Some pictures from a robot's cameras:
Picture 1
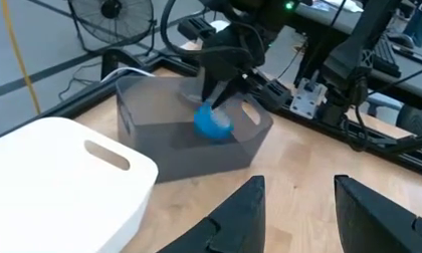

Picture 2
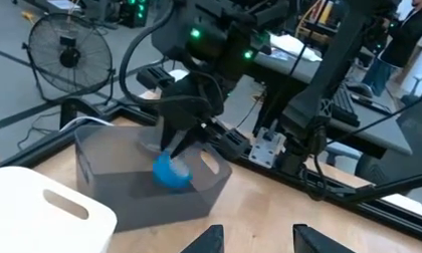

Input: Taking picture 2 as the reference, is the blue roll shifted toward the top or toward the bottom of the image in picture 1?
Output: Toward the top
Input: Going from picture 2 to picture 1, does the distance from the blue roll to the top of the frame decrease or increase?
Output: Decrease
